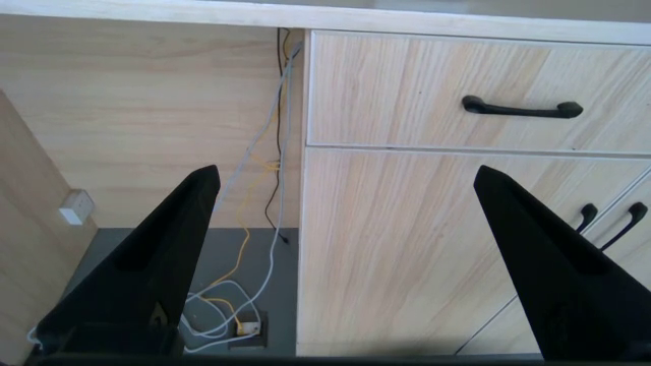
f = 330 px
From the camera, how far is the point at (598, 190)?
43.5 centimetres
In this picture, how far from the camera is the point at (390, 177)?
40.5 centimetres
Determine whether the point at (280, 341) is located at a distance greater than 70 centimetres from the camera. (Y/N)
Y
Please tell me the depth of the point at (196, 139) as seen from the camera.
95.8 centimetres
